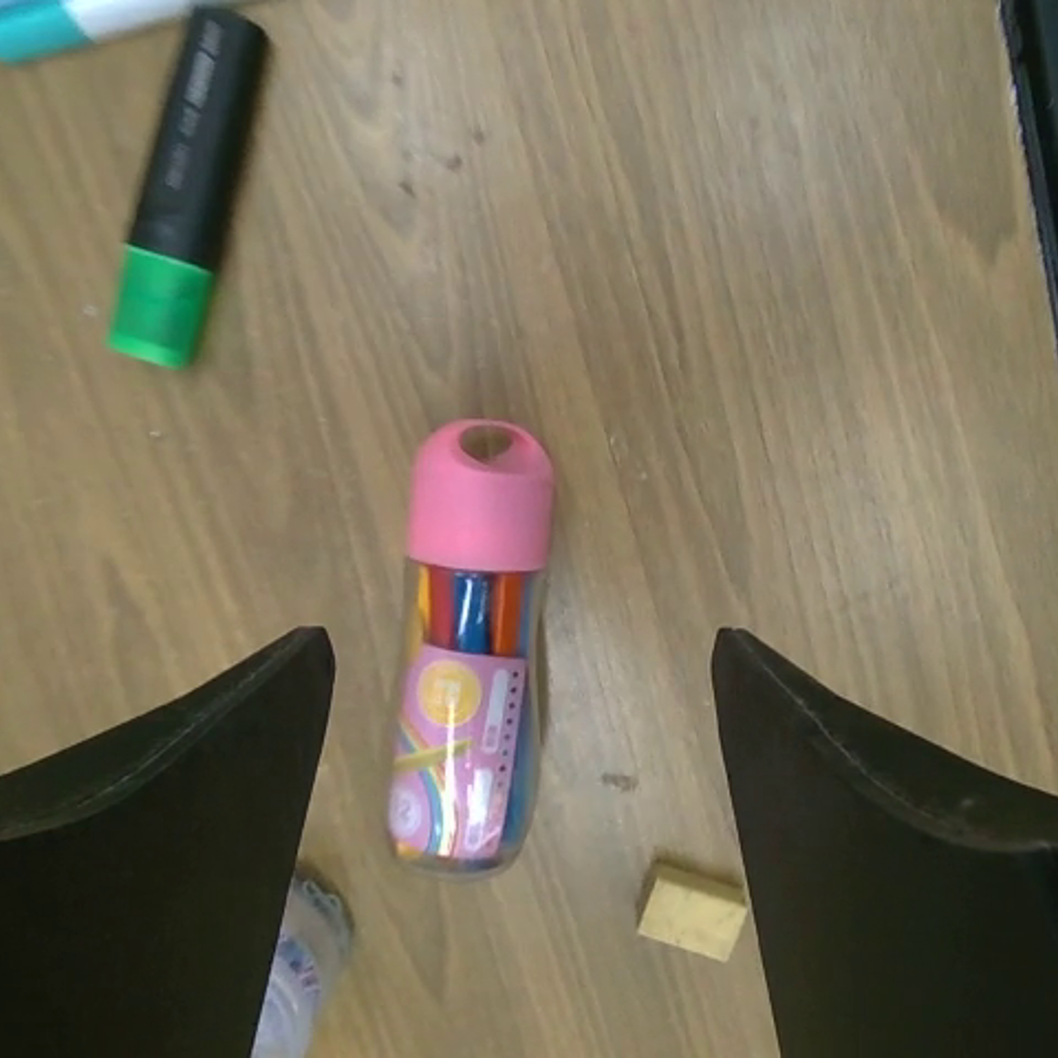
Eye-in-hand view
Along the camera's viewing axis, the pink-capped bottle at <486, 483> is 23 cm out.
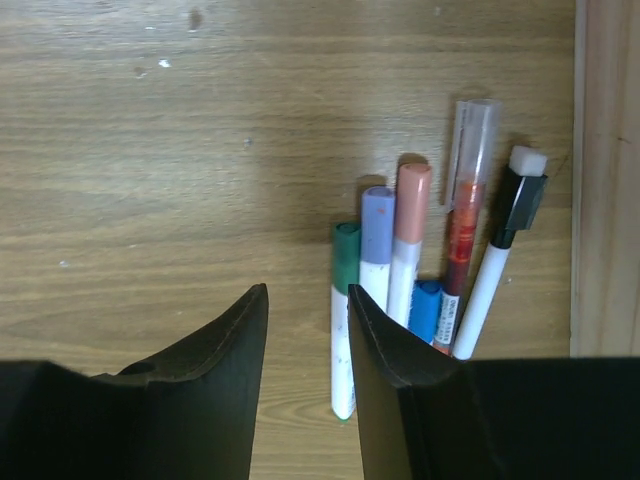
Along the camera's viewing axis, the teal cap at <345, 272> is 17 cm out.
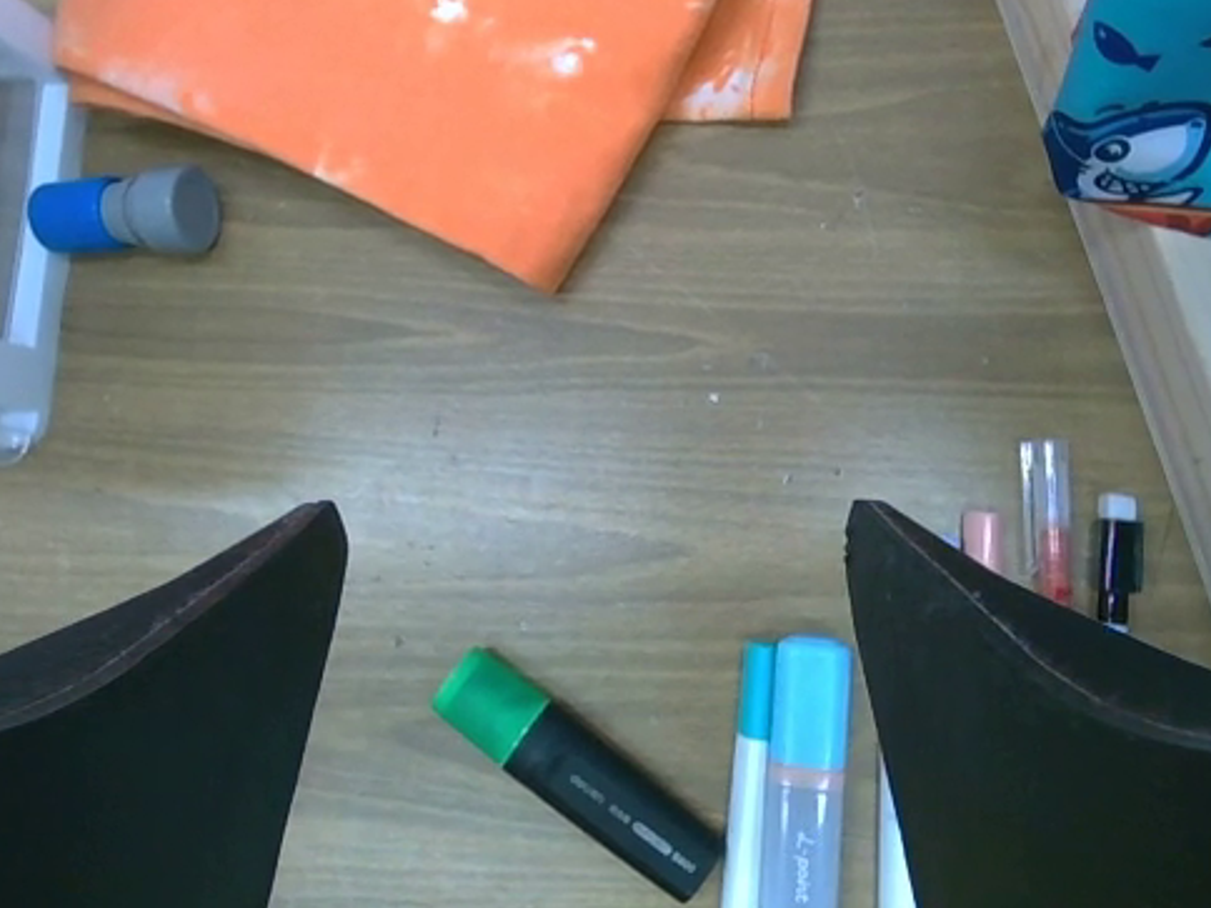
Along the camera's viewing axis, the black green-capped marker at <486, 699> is 32 cm out.
